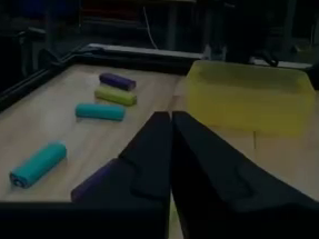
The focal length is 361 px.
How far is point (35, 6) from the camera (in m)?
3.941
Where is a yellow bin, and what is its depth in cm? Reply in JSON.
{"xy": [248, 92], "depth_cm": 52.4}
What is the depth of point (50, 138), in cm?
50.1
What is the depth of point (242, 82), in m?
0.616
